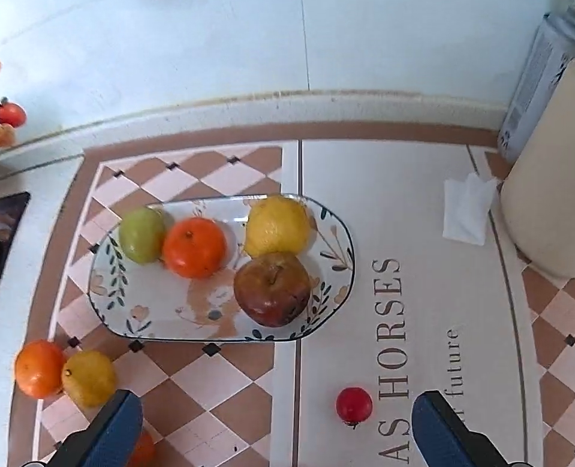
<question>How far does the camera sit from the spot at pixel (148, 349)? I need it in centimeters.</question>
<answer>34.5 centimeters</answer>
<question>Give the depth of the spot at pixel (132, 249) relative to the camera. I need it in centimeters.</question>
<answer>35.6 centimeters</answer>
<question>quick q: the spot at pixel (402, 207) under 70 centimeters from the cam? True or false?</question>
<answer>true</answer>
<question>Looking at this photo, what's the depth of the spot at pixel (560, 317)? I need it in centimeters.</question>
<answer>32.3 centimeters</answer>
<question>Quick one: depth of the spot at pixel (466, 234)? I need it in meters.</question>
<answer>0.377 meters</answer>
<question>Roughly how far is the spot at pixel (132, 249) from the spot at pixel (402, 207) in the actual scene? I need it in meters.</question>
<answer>0.296 meters</answer>
